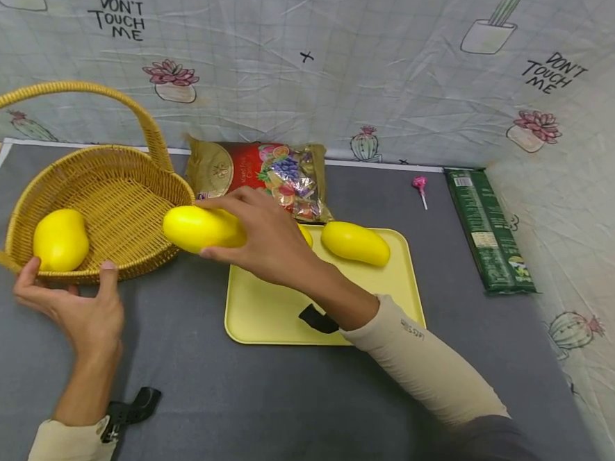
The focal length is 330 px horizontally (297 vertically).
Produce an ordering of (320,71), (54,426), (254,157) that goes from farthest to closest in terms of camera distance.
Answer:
1. (254,157)
2. (320,71)
3. (54,426)

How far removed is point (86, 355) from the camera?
1.157ft

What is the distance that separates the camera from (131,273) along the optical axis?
476 mm

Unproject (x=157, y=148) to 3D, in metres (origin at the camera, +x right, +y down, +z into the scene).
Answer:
(-0.227, -0.137, 0.478)

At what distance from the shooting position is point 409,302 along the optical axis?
53.8 cm

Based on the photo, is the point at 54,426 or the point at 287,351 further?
the point at 287,351

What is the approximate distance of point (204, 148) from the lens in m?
0.606

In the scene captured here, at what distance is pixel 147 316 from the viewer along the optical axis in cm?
47.0

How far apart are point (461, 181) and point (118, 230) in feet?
2.161

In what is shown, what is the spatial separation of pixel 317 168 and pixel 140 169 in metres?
0.321

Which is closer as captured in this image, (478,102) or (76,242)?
(76,242)

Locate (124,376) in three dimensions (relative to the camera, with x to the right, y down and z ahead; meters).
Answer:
(-0.246, 0.217, 0.427)

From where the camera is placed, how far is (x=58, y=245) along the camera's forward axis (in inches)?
17.38

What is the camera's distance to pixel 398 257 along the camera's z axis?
578 millimetres

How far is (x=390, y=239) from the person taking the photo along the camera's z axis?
59.0 centimetres

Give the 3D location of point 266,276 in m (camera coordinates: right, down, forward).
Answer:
(-0.045, 0.056, 0.356)

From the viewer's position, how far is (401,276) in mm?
561

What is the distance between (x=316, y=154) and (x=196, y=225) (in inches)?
13.51

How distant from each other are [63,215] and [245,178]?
0.941 feet

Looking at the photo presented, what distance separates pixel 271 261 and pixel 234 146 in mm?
358

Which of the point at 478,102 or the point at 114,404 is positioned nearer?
the point at 114,404

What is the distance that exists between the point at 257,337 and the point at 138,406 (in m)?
0.169

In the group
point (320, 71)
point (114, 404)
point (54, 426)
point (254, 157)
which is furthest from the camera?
point (254, 157)
